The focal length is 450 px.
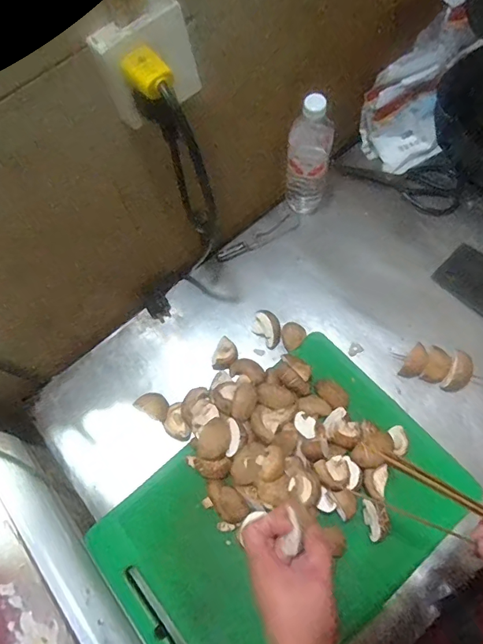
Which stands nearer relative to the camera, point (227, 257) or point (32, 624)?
point (32, 624)

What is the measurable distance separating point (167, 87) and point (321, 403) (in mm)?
456

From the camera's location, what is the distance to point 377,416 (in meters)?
0.67

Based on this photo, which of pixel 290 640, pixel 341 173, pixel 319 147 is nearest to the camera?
pixel 290 640

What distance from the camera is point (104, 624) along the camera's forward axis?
55.1cm

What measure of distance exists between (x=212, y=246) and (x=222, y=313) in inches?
5.08

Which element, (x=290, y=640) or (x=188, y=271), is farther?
(x=188, y=271)

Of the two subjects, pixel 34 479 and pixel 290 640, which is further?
pixel 34 479

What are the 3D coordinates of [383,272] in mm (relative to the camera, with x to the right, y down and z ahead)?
(247, -86, 778)

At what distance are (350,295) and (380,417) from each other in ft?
0.69

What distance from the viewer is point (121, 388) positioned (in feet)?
2.42

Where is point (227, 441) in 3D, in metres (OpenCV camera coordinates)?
(-0.020, 0.169, 0.632)

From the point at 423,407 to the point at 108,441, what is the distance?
0.50 metres

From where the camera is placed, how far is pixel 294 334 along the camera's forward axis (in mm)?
719

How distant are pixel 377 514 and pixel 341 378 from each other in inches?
7.79

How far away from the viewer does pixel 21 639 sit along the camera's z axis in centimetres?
54.0

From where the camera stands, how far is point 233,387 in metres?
0.68

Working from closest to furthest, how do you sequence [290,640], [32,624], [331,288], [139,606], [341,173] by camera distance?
[290,640] → [32,624] → [139,606] → [331,288] → [341,173]

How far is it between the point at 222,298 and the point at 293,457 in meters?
0.30

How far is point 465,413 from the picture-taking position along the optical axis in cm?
68.0

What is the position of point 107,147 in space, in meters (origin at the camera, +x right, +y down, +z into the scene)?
(-0.210, -0.272, 0.698)

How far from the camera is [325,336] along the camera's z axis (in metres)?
0.72

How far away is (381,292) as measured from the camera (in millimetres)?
760
